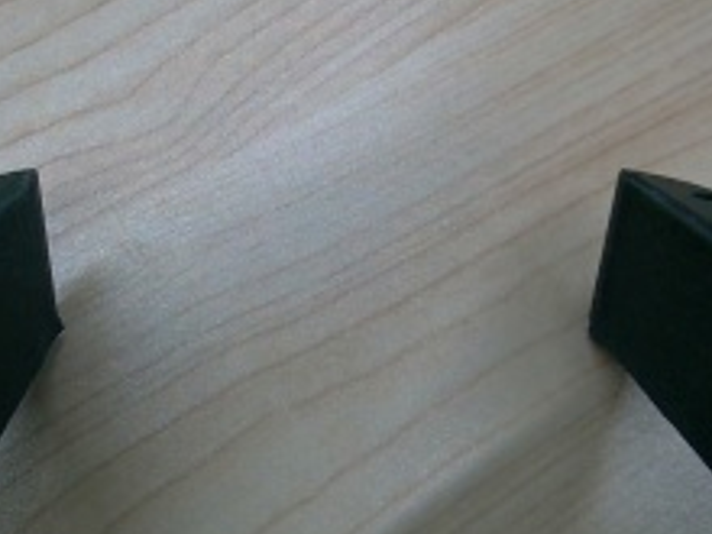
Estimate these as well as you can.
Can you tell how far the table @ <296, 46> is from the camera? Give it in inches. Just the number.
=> 4.9
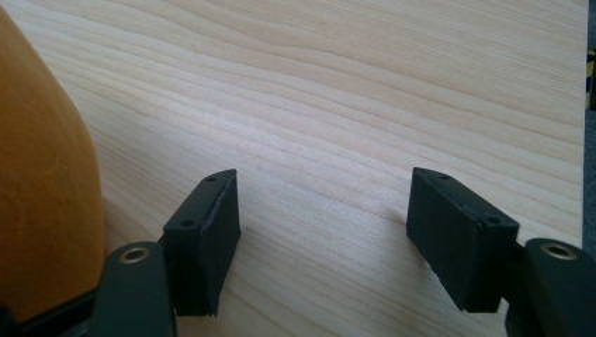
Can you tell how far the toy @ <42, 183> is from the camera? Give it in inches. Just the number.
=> 2.4
